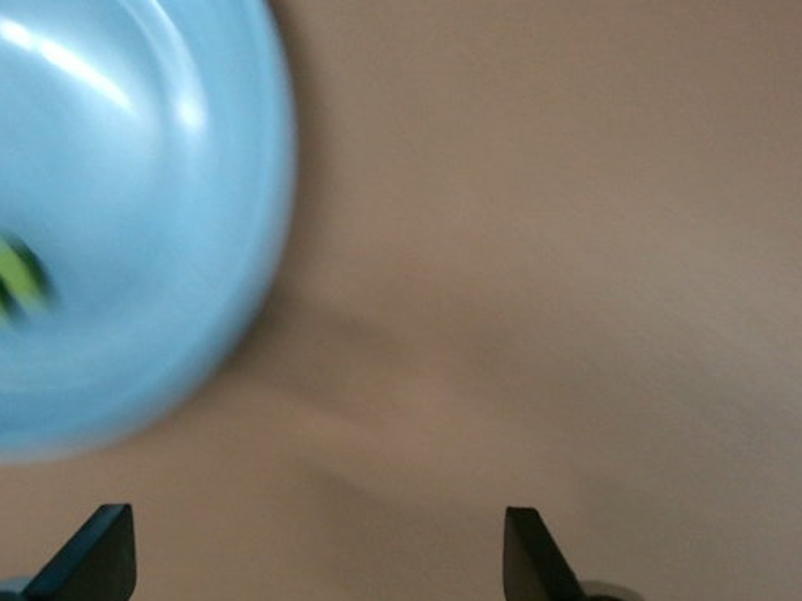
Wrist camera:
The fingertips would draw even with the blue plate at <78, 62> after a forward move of 4.6 centimeters.
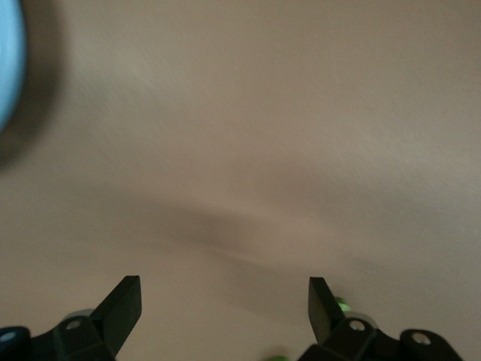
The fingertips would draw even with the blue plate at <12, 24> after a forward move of 1.6 centimeters.
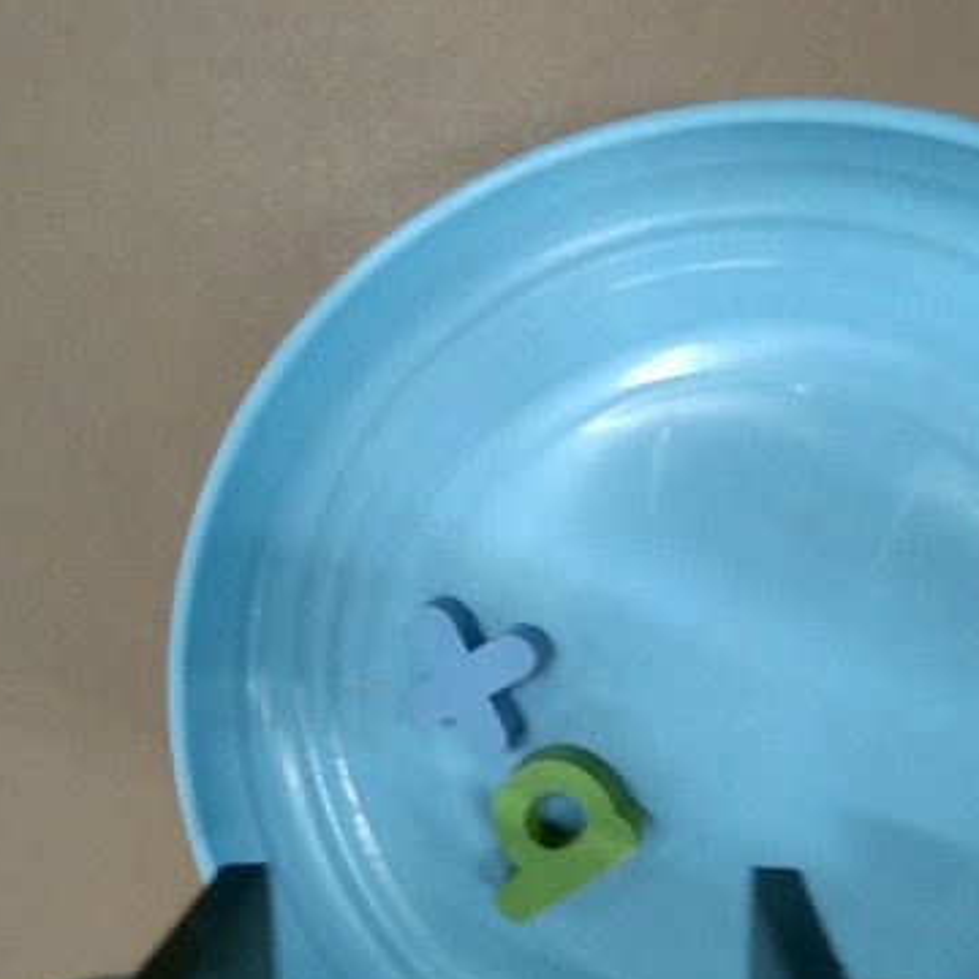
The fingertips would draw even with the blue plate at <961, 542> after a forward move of 1.5 centimeters.
